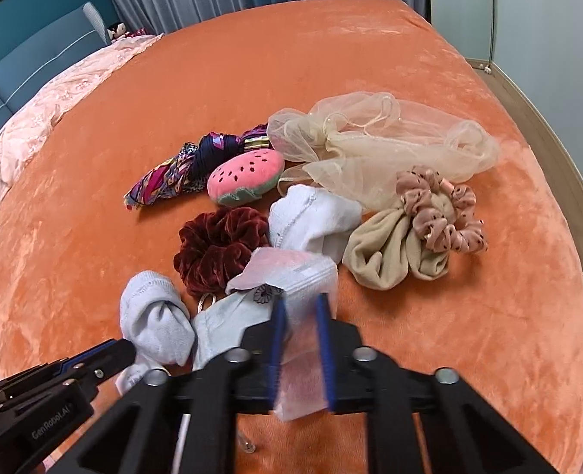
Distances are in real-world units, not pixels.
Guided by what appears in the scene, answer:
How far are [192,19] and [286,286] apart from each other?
2263mm

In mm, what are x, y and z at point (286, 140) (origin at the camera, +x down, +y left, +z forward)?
(-71, 4, 190)

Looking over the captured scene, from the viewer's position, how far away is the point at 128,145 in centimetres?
37.4

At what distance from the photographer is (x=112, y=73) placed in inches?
38.12

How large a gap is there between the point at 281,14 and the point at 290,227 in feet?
3.371

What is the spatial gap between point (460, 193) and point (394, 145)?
5.9cm

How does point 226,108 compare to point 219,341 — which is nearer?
point 219,341

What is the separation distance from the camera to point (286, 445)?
124 millimetres

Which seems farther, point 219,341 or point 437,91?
point 437,91

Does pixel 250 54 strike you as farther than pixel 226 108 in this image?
Yes

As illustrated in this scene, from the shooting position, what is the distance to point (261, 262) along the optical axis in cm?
14.3

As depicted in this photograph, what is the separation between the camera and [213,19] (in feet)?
3.544

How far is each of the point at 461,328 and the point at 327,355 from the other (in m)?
0.117

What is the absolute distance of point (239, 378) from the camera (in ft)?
0.237

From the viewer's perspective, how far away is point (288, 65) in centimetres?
40.6

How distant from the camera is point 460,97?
0.278 meters

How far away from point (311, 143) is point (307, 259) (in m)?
0.110

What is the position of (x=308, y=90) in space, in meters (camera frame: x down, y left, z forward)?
(-0.204, -0.023, 0.335)

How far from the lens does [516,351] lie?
4.69 inches

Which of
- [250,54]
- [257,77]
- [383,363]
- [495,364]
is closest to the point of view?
[383,363]

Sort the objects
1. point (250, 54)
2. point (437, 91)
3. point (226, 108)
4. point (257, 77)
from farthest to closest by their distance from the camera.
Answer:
point (250, 54), point (257, 77), point (226, 108), point (437, 91)

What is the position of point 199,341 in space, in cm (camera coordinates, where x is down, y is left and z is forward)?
(6.5, 5.8, 15.4)

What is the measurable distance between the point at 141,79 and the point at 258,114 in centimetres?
62.3
